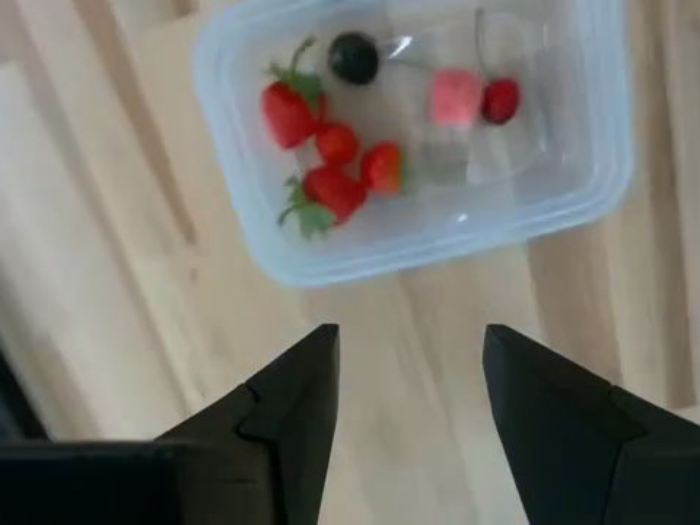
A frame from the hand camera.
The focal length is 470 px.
point (37, 436)/point (496, 89) closer to camera	Point (496, 89)
point (689, 126) z distance from camera	24 cm
point (169, 110) distance from lens	25 cm
